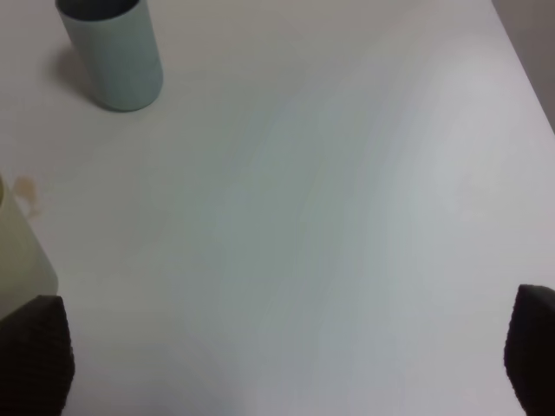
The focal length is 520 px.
Which of the two, point (x=215, y=354) or point (x=249, y=42), is further from the camera? Format: JSON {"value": "point (x=249, y=42)"}
Which of these two is further from the camera: point (x=238, y=79), point (x=216, y=356)? Format: JSON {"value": "point (x=238, y=79)"}
Given 87 centimetres, is point (x=466, y=260) nearer the camera than that? Format: JSON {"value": true}
